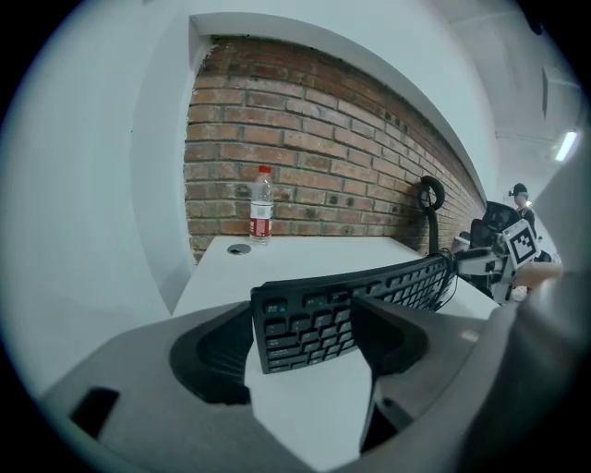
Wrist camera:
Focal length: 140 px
Is pixel <172, 187> more in the foreground than the keyboard at pixel <369, 292>? (yes/no)
No
What's the depth of pixel <215, 175> in this frame? (Unit: centimetres)
36.1 cm
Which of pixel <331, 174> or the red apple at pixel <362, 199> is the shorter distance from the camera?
I can't find the red apple in this picture.
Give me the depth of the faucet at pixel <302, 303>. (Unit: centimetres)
I don't see the faucet anywhere in the frame.
